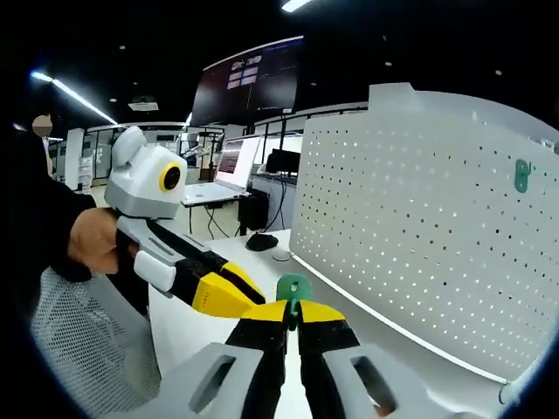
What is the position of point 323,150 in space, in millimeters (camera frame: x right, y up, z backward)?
(75, 141, -390)

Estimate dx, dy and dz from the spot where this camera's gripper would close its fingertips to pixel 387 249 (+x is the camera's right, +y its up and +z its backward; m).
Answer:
(0.156, -0.005, -0.154)

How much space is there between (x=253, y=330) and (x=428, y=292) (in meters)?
0.29

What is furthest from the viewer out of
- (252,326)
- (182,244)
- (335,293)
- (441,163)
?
(335,293)

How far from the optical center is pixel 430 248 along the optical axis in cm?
21.7

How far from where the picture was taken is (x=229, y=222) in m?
2.91

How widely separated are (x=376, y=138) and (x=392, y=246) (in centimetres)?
19.0

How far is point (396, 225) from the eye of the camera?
0.27 meters

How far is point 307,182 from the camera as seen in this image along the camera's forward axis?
0.44 metres

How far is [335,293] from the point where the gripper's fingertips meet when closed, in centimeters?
28.0

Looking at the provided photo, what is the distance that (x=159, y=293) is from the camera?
0.891 ft

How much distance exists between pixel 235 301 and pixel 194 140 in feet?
19.15

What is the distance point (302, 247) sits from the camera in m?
0.47

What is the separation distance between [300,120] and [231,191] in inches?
180.84

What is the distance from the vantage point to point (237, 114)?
629 millimetres

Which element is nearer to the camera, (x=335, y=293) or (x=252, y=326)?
(x=252, y=326)

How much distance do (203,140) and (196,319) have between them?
5297 mm

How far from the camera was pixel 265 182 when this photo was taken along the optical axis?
275.1 centimetres

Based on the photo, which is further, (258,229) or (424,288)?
(258,229)

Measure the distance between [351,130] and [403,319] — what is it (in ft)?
1.22

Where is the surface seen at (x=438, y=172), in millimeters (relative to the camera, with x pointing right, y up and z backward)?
(217, 61, -199)

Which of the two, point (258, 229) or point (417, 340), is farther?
point (258, 229)

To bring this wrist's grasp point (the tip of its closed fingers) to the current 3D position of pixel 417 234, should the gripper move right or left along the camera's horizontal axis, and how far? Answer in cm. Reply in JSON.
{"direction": "right", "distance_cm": 18.6}

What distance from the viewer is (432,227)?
0.701 ft

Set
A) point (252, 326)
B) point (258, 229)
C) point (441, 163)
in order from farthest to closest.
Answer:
point (258, 229), point (441, 163), point (252, 326)

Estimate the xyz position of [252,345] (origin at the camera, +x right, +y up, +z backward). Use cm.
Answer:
(-1.4, -5.0, -5.6)

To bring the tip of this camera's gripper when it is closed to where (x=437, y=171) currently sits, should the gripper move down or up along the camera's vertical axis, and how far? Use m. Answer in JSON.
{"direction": "up", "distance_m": 0.118}
